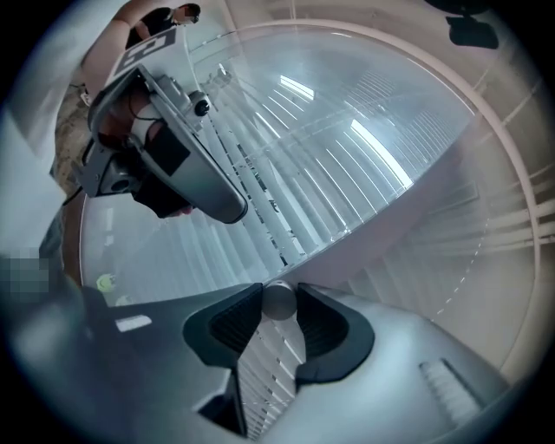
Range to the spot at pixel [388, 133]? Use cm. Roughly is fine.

16

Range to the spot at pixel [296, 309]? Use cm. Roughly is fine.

10

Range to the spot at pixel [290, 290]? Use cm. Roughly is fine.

10

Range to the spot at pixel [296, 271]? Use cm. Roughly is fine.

12

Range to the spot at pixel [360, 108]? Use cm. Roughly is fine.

18

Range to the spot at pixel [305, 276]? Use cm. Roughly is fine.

12

